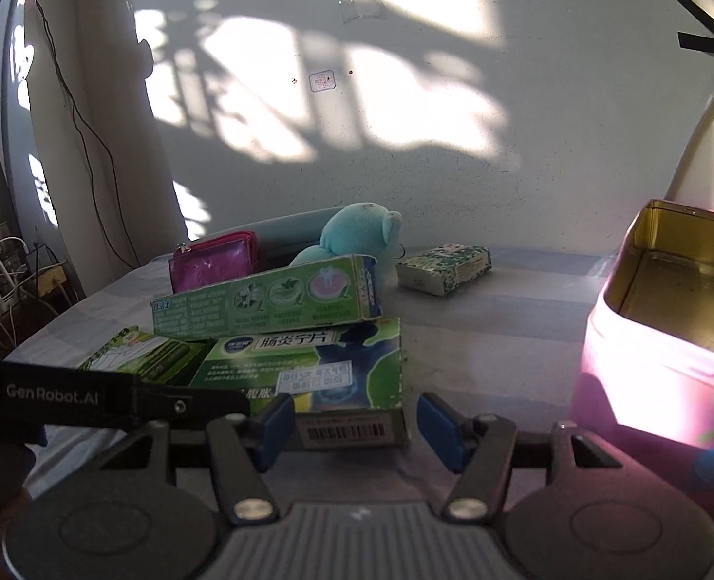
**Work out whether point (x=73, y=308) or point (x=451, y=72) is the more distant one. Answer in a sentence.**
My answer is point (x=73, y=308).

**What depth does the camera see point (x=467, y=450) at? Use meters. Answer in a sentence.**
I'd say 0.089 metres.

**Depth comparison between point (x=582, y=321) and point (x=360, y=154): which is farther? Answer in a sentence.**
Point (x=360, y=154) lies farther out.

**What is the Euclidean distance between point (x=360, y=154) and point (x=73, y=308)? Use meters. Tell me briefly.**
approx 0.502 metres

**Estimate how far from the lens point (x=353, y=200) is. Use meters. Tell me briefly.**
Roughly 0.443 metres from the viewpoint.

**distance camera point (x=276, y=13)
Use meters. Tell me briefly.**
0.349 metres or so.

